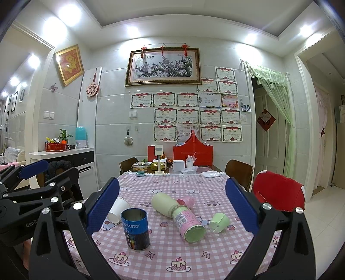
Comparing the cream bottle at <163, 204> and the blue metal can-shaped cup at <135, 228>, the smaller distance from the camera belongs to the blue metal can-shaped cup.
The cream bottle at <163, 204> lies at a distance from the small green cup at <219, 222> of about 0.21 m.
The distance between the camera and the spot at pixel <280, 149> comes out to 1.71 m.
